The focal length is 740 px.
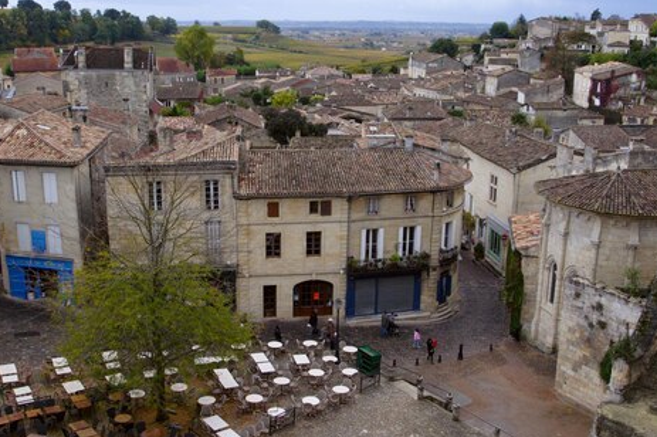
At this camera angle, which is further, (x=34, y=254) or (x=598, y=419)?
(x=34, y=254)

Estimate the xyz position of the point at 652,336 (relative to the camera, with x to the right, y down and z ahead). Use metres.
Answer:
(10.13, 3.70, 23.84)

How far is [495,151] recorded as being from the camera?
158 feet

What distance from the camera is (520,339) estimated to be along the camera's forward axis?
33.7 m

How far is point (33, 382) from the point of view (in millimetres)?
27381

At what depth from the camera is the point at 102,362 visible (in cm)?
2393

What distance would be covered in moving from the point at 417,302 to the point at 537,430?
1126 centimetres

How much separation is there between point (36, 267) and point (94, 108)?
25.9m

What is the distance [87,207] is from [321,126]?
3633cm

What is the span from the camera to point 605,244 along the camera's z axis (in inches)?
1132

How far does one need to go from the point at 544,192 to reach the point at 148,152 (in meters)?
18.6

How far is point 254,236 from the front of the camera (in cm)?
3385

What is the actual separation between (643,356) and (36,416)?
62.7 feet

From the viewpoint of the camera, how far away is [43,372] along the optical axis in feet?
91.3

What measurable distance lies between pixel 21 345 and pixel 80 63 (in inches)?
1994

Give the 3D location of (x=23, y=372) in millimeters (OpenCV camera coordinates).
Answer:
(-11418, 5762, 27681)

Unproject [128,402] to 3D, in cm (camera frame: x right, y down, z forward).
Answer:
(-677, 622, 2519)

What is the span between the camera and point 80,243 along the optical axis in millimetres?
34667

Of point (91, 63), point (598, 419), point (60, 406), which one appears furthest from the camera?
point (91, 63)

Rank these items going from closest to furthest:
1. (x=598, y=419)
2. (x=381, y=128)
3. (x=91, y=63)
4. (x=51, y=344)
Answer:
1. (x=598, y=419)
2. (x=51, y=344)
3. (x=381, y=128)
4. (x=91, y=63)

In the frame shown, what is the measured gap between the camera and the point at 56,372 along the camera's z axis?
2676 centimetres

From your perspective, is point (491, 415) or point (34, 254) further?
point (34, 254)

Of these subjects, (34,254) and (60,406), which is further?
(34,254)
